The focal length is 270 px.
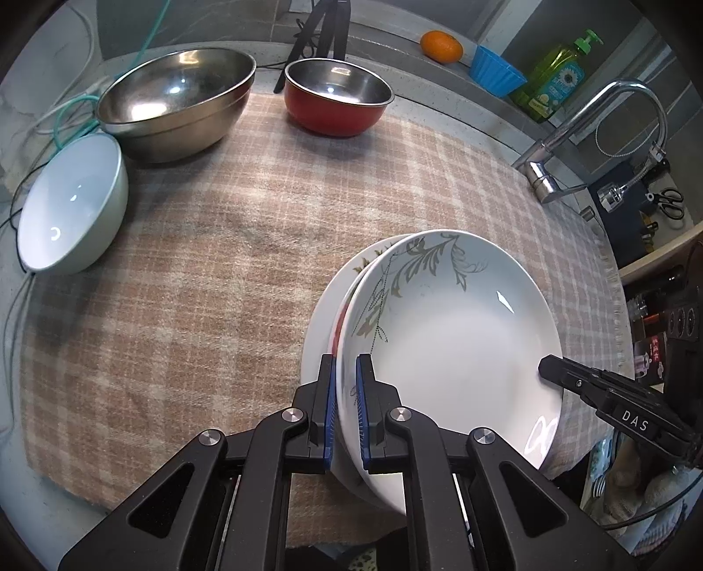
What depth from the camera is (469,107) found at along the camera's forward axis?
1.215 feet

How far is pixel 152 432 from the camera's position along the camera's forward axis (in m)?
0.123

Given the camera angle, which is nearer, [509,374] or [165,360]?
[165,360]

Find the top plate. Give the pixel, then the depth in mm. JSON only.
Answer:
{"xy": [457, 334], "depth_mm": 167}

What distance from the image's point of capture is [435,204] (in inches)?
9.58

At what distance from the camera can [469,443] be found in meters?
0.064

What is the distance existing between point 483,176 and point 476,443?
337 millimetres

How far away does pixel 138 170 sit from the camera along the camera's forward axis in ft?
0.556

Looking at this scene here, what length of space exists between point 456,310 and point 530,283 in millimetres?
67

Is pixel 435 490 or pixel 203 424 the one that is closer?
pixel 435 490

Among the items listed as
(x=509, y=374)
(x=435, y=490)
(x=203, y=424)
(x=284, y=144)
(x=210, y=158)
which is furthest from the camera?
(x=284, y=144)

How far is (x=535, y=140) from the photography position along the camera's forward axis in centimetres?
40.5

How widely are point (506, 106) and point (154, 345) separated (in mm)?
617

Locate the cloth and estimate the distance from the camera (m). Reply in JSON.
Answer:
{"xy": [198, 286], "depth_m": 0.163}

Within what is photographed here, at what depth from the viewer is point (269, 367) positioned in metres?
0.161

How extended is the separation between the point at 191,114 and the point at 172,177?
0.069m

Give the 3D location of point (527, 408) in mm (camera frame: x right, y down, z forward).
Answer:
(132, 85, 153)

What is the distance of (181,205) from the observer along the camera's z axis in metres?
0.172

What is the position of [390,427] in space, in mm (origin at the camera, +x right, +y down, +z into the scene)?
(13, 41, 74)
